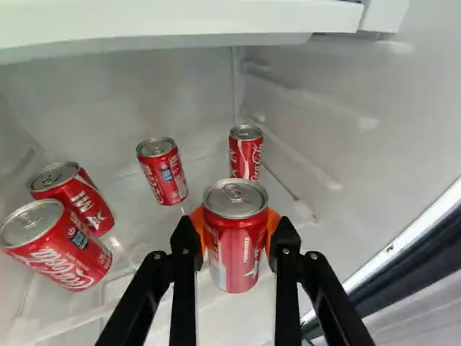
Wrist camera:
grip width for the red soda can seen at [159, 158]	5.2 cm.
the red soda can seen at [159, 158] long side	10.9 cm.
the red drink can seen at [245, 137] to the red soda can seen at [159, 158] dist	13.2 cm.
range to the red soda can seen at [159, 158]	23.9 cm.
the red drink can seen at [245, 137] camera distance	27.4 cm.
